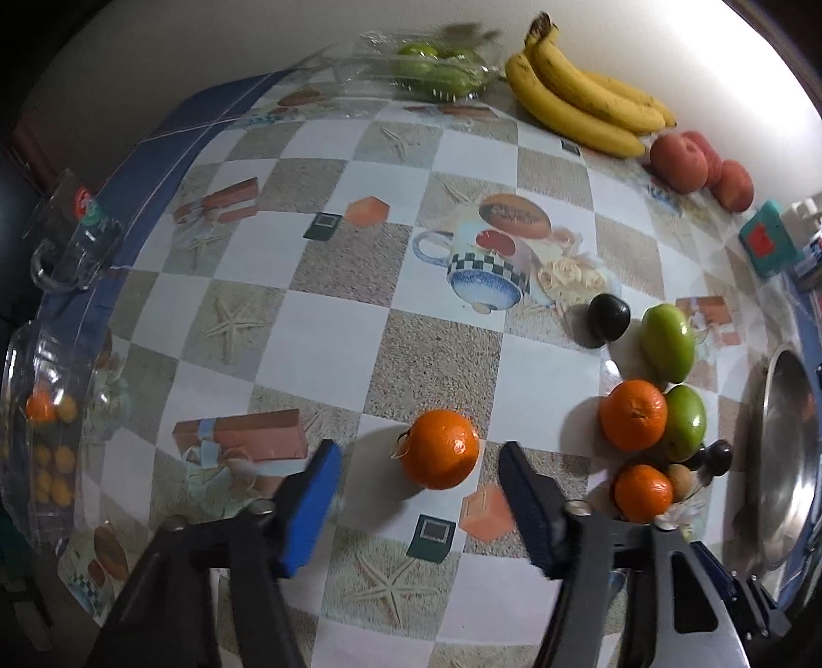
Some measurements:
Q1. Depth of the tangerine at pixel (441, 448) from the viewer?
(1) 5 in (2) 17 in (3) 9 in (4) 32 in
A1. 1

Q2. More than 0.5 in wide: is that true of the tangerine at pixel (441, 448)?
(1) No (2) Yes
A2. 2

